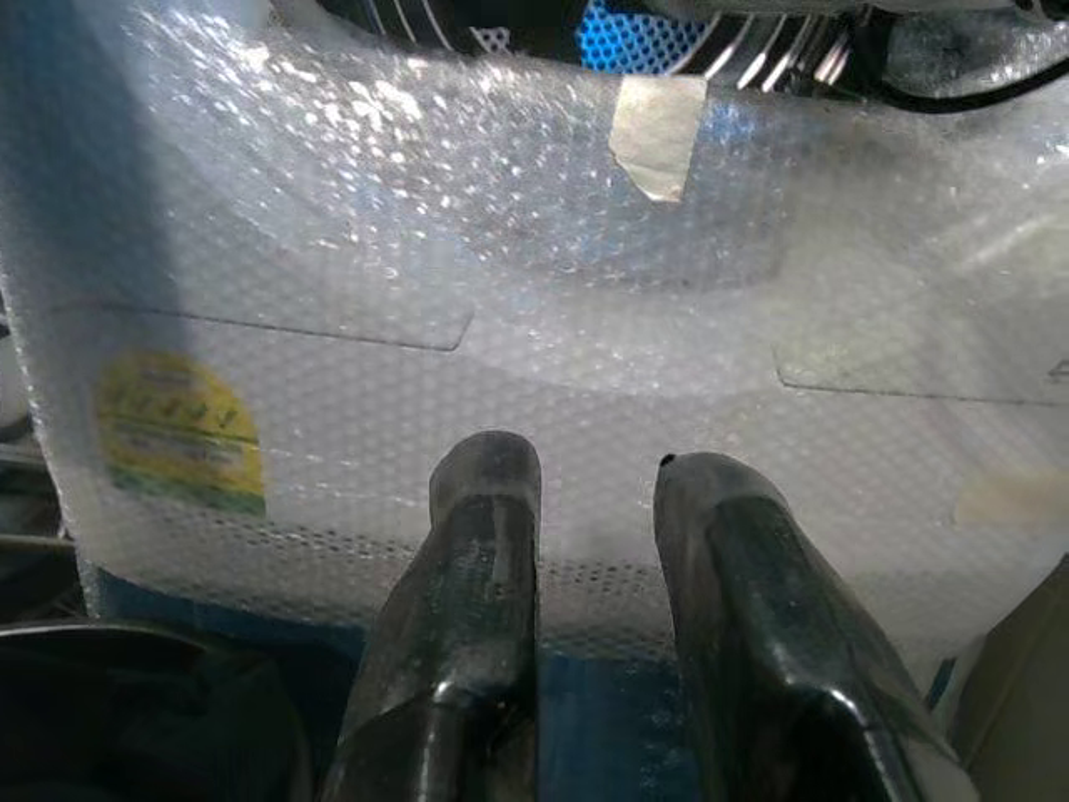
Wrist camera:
Prompt: What's the yellow sticker's width?
Response: 77 mm

Prompt: In this picture, how far from the camera is the yellow sticker?
Response: 314 mm

